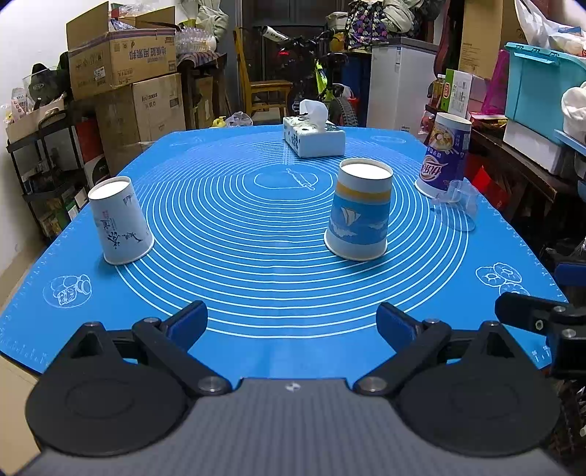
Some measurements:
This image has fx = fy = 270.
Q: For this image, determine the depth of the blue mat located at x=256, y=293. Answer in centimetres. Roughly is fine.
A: It's roughly 22 cm from the lens.
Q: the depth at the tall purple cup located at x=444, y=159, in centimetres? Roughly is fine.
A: It's roughly 32 cm from the lens.
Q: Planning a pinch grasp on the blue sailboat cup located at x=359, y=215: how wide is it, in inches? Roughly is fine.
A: It's about 2 in across.
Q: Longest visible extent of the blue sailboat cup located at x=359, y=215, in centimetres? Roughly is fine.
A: It's 10 cm long.
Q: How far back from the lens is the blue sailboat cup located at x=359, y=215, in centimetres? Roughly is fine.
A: Close to 23 cm.
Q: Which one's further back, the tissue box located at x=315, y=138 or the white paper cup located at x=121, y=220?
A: Farther: the tissue box
